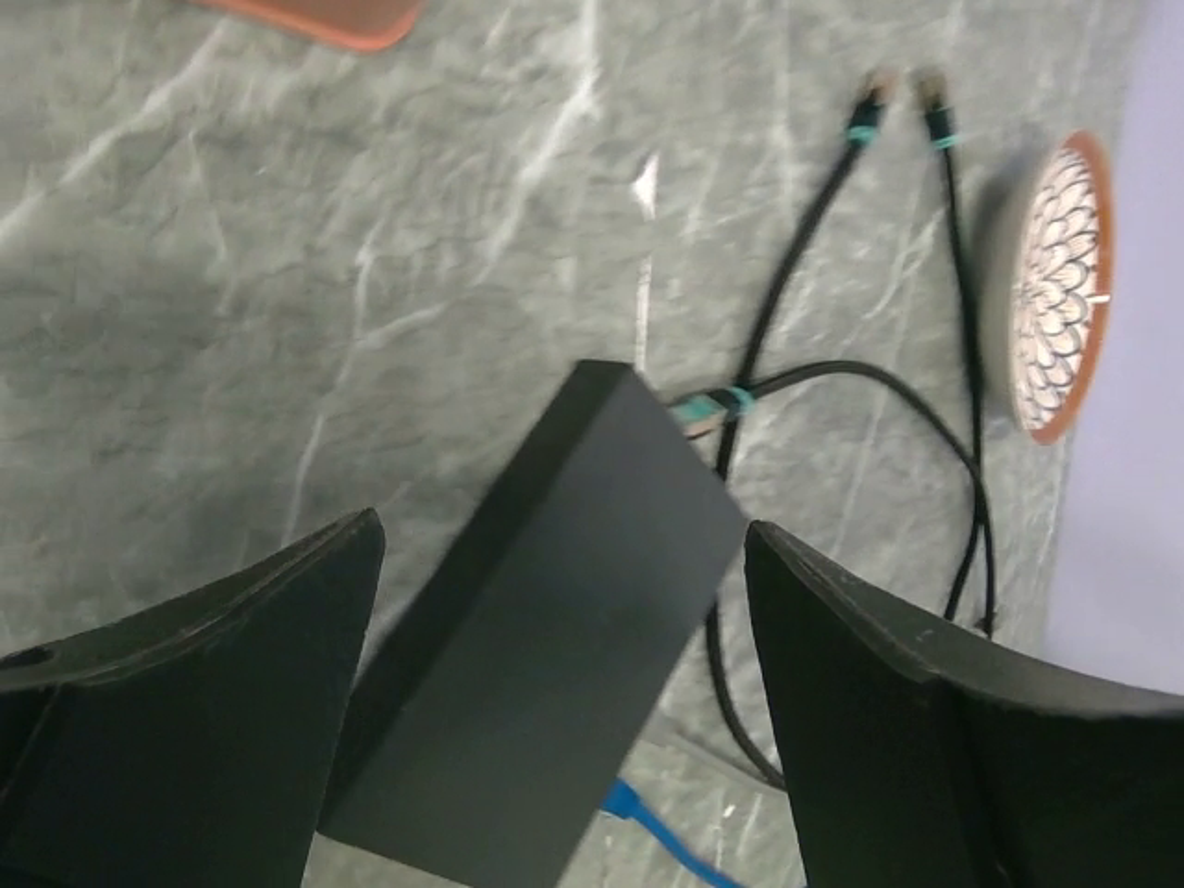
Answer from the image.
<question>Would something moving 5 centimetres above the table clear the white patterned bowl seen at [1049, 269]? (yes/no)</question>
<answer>Yes</answer>
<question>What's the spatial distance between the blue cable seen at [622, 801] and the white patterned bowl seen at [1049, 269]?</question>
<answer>49.0 centimetres</answer>
